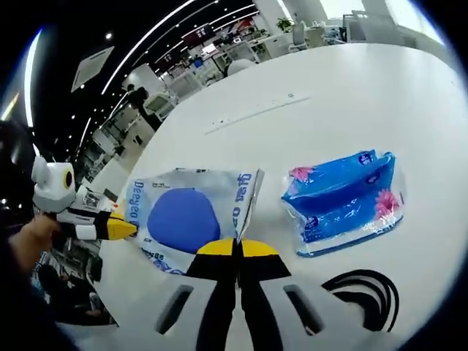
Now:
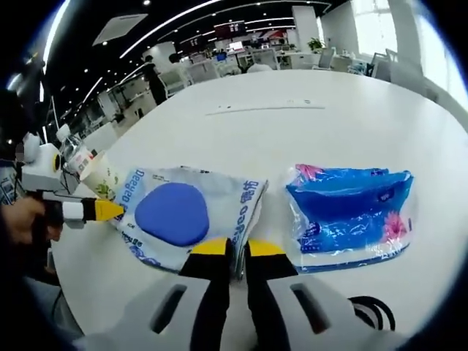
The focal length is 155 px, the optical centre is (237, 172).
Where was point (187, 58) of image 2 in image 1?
[166, 74]
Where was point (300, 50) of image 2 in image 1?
[271, 33]
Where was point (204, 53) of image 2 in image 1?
[181, 64]
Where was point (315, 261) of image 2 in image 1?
[319, 246]
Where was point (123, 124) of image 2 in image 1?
[126, 155]
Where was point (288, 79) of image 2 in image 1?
[268, 73]
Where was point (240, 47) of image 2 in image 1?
[213, 48]
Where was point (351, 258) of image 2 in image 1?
[349, 238]
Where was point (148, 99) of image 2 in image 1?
[142, 124]
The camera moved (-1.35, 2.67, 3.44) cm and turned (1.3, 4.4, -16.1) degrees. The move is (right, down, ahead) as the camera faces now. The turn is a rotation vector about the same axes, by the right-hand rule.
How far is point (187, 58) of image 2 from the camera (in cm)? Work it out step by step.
In image 1: (166, 74)
Lens distortion: too large to triangulate
Depth: about 264.6 cm
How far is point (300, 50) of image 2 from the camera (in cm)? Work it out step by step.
In image 1: (271, 33)
Lens distortion: too large to triangulate
Depth: about 307.2 cm
